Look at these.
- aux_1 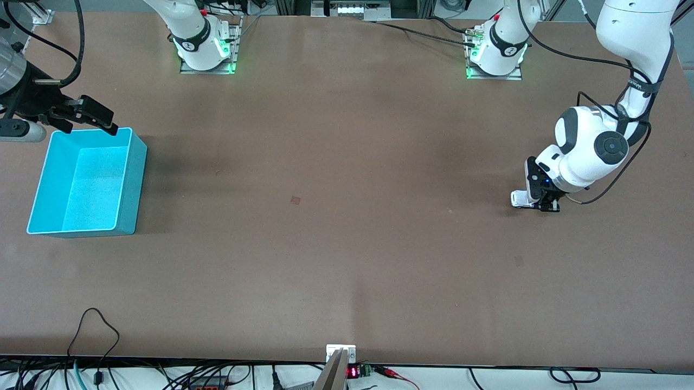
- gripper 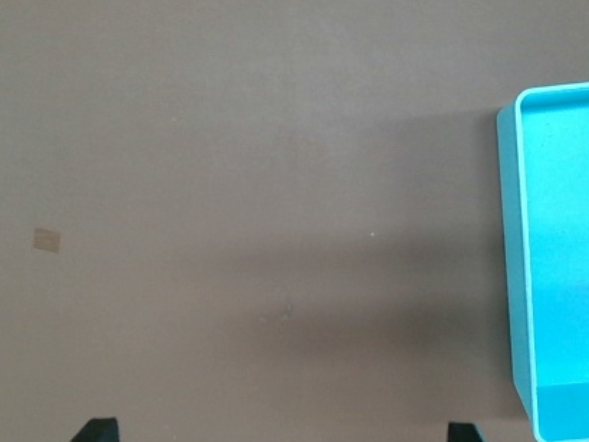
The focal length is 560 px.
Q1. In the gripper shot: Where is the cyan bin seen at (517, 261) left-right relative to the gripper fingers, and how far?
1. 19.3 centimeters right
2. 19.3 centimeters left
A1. 1.

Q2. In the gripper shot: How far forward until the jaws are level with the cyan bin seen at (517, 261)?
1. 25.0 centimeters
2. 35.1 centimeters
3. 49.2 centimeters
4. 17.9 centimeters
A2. 2.

